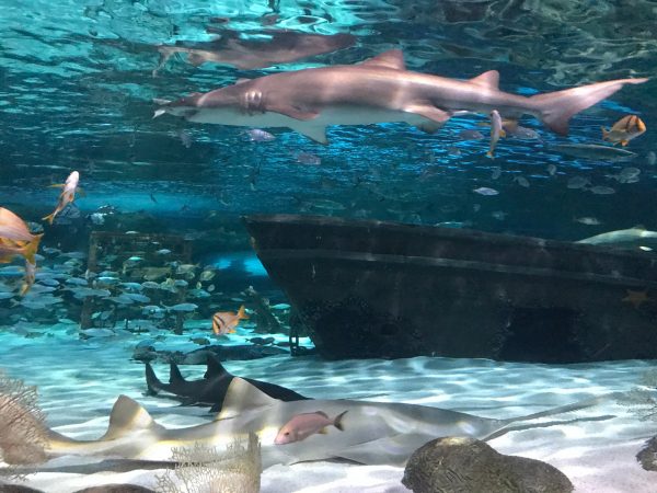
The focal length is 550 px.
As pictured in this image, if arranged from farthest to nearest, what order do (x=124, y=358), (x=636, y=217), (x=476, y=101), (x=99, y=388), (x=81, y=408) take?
(x=636, y=217), (x=124, y=358), (x=99, y=388), (x=81, y=408), (x=476, y=101)

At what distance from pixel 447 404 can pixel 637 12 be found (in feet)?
33.2

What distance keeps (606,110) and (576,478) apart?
17588mm

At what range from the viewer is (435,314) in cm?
950

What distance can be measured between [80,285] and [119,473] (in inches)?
532

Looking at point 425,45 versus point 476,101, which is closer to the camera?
point 476,101

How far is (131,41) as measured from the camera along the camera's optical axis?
547 inches

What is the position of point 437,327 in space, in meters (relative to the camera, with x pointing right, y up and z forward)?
(1.90, -1.40, 9.53)

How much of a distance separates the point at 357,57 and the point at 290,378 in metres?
9.44

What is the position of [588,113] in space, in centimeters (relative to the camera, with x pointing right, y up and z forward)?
(878, 449, 1848)

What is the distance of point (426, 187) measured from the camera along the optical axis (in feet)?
113

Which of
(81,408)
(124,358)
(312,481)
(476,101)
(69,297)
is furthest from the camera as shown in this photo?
(69,297)

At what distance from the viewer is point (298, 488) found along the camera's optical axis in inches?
141

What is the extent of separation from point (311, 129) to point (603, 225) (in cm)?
3508

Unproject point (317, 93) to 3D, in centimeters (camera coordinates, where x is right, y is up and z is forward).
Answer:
(-13, 167, 598)

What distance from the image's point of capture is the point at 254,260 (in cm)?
3650

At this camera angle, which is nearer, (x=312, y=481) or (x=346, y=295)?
(x=312, y=481)

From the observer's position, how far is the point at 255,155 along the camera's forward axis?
2491cm

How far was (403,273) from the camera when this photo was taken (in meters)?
9.52

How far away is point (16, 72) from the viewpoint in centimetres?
1633

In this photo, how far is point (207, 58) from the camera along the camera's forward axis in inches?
580

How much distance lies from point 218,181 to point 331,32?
59.8 feet

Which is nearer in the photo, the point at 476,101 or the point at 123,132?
the point at 476,101
